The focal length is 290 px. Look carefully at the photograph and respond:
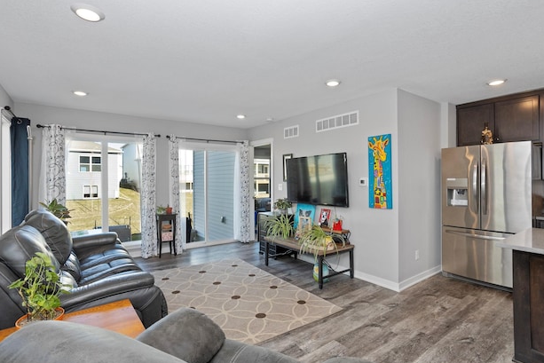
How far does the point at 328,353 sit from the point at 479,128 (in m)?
3.95

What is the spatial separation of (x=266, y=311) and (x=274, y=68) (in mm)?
2582

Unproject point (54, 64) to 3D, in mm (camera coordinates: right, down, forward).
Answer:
(-2189, -1178, 2844)

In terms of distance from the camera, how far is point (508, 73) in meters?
3.17

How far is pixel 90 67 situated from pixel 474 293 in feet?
16.8

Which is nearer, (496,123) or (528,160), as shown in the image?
(528,160)

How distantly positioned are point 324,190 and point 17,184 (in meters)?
4.34

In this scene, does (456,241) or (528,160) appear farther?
(456,241)

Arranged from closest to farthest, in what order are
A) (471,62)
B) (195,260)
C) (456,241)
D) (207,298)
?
(471,62) → (207,298) → (456,241) → (195,260)

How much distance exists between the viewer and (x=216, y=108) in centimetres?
470

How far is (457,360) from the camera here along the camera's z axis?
2.26m

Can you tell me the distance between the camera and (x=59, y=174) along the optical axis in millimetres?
4416

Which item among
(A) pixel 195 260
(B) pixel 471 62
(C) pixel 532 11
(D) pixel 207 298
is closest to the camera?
(C) pixel 532 11

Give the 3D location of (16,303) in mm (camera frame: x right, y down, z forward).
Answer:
(-1532, 729, 1692)

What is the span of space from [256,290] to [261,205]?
3525 mm

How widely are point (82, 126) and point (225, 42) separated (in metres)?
3.66

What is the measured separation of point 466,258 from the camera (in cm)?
391

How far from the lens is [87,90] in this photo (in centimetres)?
367

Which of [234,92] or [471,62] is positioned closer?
[471,62]

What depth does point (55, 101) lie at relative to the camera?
423 cm

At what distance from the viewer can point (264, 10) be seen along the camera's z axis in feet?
6.36

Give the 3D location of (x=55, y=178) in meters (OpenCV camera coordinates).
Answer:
(-3.35, -0.04, 4.38)

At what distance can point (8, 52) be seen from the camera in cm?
256
